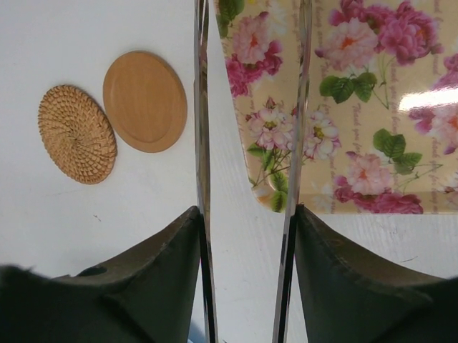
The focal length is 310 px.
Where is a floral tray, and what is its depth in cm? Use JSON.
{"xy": [429, 136], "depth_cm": 20.2}
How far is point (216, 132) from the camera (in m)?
0.265
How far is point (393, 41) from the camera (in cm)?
19.2
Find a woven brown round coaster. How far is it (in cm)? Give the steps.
Pixel: (78, 137)
Opposite edges: (50, 89), (103, 180)
Apparent size = sqrt((103 - 50)**2 + (180 - 89)**2) = 105 px
Physical size ~ 10.7 cm
Depth = focal length * physical size / apparent size = 310 * 10.7 / 105 = 31.6 cm
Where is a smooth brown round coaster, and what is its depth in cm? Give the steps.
Pixel: (143, 91)
Opposite edges: (144, 51), (144, 151)
Apparent size = 151 - 51 = 100 px
Physical size ~ 9.0 cm
Depth = focal length * physical size / apparent size = 310 * 9.0 / 100 = 27.9 cm
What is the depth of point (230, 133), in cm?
26.0
